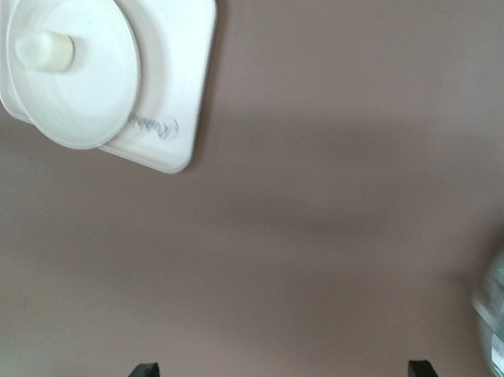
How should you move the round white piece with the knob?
Grip it by the raised knob and lift it gently, keeping it level.
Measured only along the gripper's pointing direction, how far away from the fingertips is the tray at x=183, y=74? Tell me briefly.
I'd say 34.1cm.
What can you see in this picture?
A round white piece with a knob rests on a white tray-like object in the upper left of a plain brownish surface, with a clear, shiny object partly visible at the right edge and two dark gripper tips at the bottom.
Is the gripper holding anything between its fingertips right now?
No, it's empty
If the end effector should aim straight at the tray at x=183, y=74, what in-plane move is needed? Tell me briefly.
Needs 13.4cm left and 18.5cm up to point at the tray at x=183, y=74.
